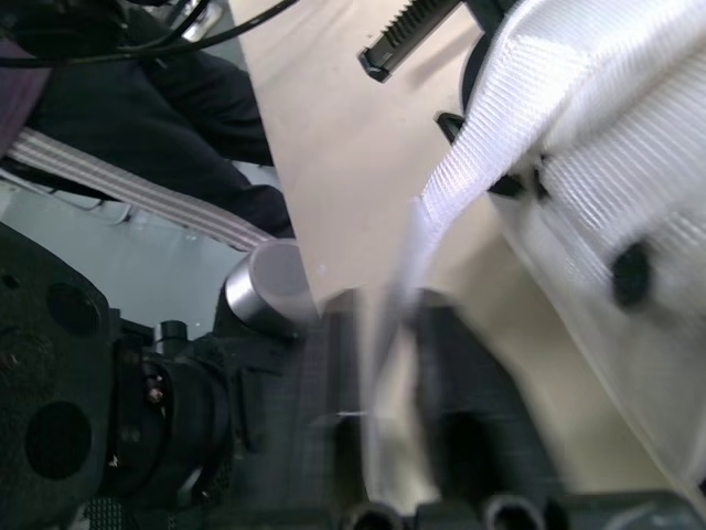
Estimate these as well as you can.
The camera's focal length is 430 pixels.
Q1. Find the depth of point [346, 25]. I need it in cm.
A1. 26.0 cm.

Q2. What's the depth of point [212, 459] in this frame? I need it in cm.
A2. 24.0 cm.

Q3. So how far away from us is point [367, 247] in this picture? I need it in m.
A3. 0.189 m.

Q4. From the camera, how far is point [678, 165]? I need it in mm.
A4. 72 mm.

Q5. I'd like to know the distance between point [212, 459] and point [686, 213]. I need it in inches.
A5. 9.7 in.

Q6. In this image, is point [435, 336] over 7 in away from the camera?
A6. No.

